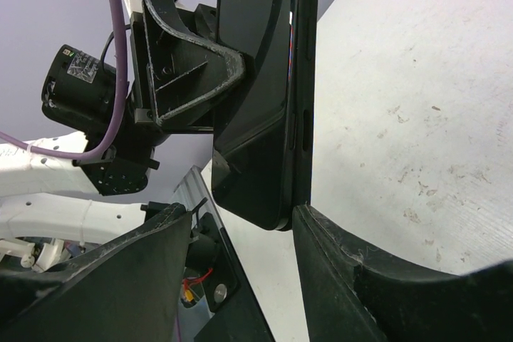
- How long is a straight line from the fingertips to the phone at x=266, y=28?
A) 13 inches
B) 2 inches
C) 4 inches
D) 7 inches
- C
